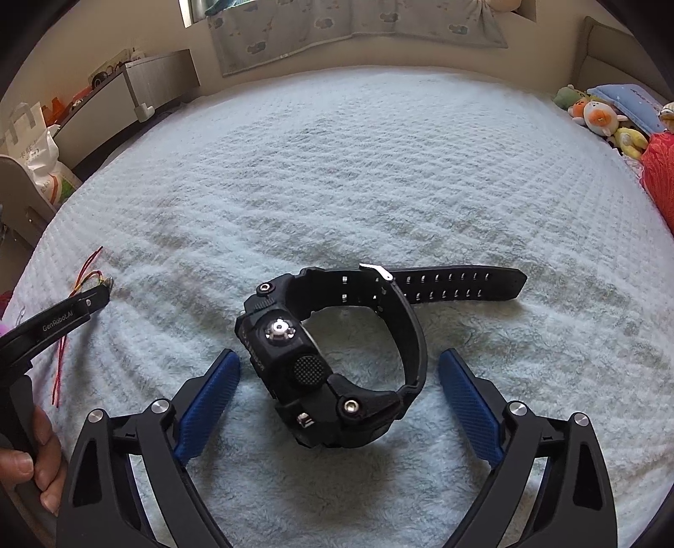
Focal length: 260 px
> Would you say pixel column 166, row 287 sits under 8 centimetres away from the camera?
No
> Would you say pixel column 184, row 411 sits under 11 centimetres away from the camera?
Yes
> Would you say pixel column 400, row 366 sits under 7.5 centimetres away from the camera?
No
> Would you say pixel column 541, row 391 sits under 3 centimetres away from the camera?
No
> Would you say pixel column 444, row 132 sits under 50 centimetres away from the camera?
Yes
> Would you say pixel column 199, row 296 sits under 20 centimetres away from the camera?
Yes
